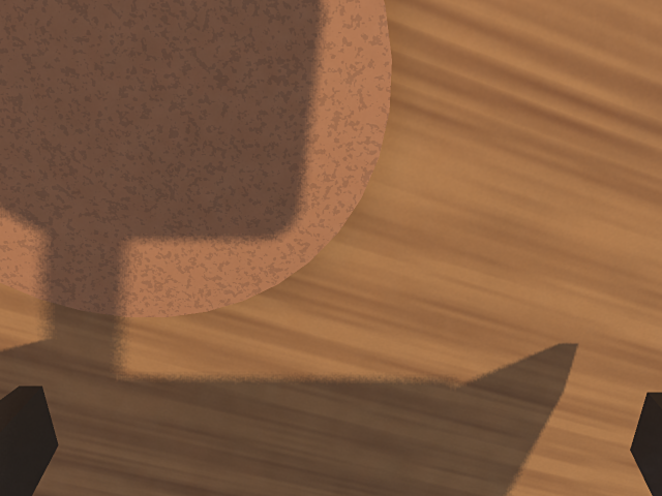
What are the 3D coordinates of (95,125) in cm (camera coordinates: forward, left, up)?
(9.8, 3.9, 2.0)

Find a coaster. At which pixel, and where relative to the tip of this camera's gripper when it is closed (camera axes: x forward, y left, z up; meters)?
(146, 143), offset (-0.005, 0.034, 0.048)

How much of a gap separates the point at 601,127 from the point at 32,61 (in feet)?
0.31

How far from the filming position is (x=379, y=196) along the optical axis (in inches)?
4.23

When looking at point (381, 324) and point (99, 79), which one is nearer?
point (99, 79)

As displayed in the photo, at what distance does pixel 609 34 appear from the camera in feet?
0.30

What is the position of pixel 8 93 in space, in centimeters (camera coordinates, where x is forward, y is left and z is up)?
(9.6, 5.2, 2.5)

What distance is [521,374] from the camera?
129 millimetres

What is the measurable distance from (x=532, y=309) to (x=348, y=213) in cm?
4.6

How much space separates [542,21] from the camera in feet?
0.30

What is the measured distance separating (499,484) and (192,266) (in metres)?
0.10

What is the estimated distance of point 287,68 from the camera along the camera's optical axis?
92 millimetres

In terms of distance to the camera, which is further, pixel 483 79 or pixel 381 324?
pixel 381 324

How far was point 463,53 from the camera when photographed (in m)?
0.09

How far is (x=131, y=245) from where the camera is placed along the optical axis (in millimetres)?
110

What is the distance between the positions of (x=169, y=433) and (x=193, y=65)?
3.55 inches

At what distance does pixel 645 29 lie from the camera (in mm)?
91
